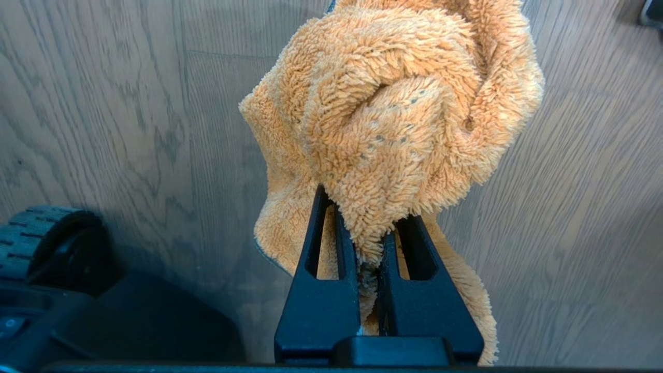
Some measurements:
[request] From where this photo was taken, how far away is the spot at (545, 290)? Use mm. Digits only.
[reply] 502
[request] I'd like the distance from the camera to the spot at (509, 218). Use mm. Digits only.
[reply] 452
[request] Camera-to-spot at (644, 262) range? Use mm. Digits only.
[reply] 468
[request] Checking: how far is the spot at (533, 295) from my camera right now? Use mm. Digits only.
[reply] 506
